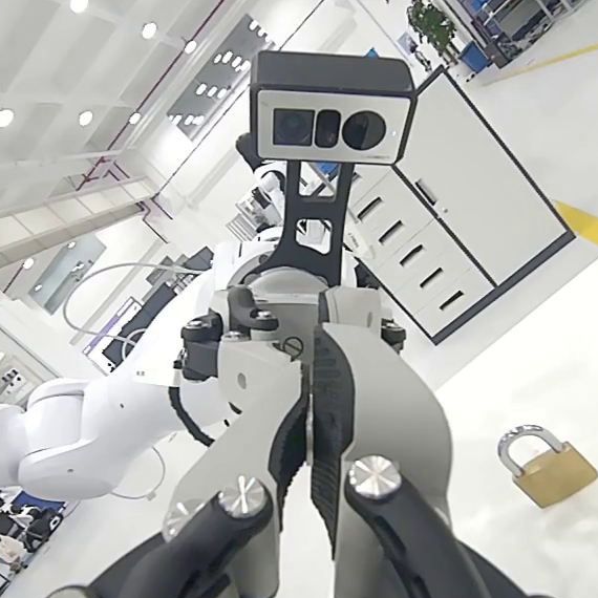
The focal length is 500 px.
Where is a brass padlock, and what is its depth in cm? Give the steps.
Location: (558, 471)
Opposite edges: (519, 487), (564, 442)
Size in pixels = √((564 - 519)² + (487 - 442)²) = 64 px
True size ≈ 4.2 cm
Depth = focal length · true size / size in pixels = 500 · 4.2 / 64 = 32.8 cm
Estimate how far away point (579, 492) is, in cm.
32.8
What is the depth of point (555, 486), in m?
0.33
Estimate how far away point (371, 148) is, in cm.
21.8
